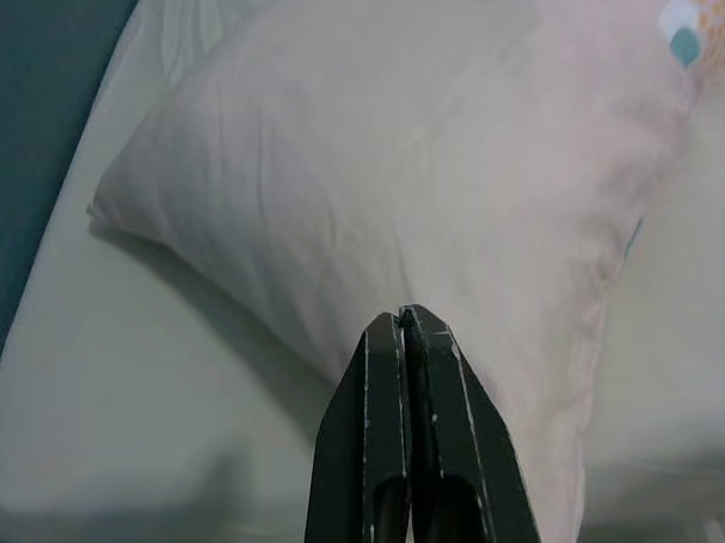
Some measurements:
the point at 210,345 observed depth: 32.6 centimeters
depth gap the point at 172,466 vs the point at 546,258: 8.5 centimeters
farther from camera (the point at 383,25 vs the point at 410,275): the point at 383,25
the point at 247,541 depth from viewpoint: 27.0 centimeters
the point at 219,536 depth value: 27.2 centimeters
